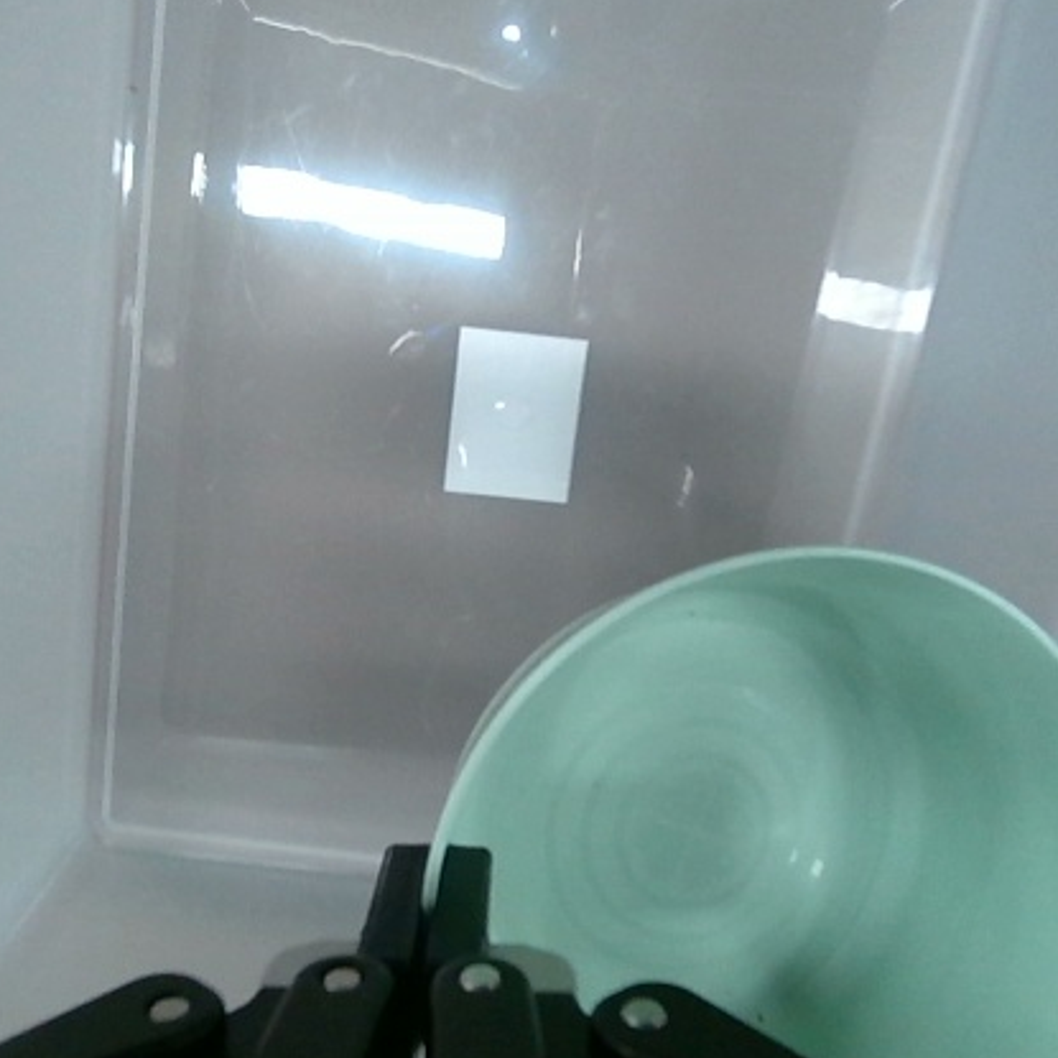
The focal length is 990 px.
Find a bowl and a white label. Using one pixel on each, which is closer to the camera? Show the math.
Bowl: pixel (806, 840), depth ≈ 20.6 cm
White label: pixel (516, 411), depth ≈ 27.8 cm
Comparison: 20.6 < 27.8
Answer: bowl
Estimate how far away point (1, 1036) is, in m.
0.23
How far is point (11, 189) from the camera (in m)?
0.21
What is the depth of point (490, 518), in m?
0.28
